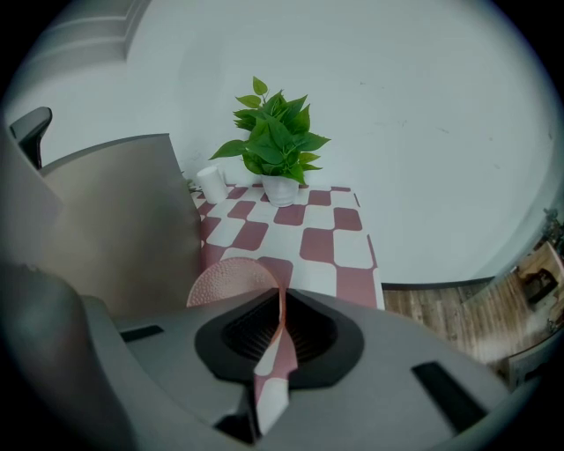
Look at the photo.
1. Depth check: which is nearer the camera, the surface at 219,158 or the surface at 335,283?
the surface at 335,283
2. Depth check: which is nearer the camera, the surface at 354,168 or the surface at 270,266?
the surface at 270,266
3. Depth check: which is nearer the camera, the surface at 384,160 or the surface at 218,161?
the surface at 384,160
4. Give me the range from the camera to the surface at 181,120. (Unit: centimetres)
36.9 cm
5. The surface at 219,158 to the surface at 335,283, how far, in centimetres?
52.8 cm
